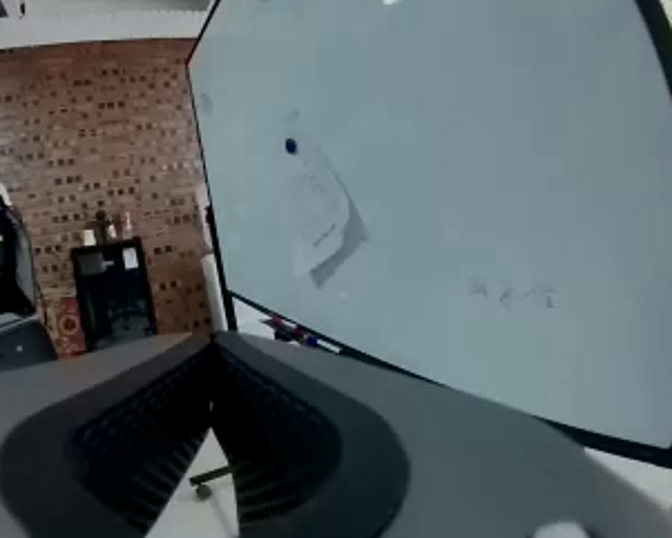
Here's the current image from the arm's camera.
Estimate the camera's range to the point at 34,157. Report lengths in centimeters. Roughly is fine.
148

Quick one: depth of the point at 137,204, in centimeters? Roughly is fine.
197

Camera distance of the paper at 318,213, in centimeters? Roughly is fine.
62

Which lies at a shorter distance from the camera: the point at 481,376 or the point at 97,139?
point at 481,376

From the camera, how far is the point at 467,164, in centimeters? Roughly is fine.
37

How far is the point at 213,173 from me, looking through this camera, in centimeters? Roughly is fine.
105

Please compute the straight-line distance between the point at 226,269 and the point at 481,376. Report lengths in centimeters. Roughly is fine.
90

